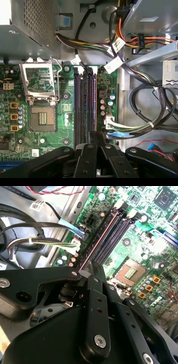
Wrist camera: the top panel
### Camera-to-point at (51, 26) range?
Its depth is about 18.7 cm.

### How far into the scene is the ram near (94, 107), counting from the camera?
About 22.0 cm from the camera.

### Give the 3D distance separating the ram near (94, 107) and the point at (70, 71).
approx 6.8 cm

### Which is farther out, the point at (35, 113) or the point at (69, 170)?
The point at (35, 113) is the farther one.

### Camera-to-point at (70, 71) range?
23.2 cm.

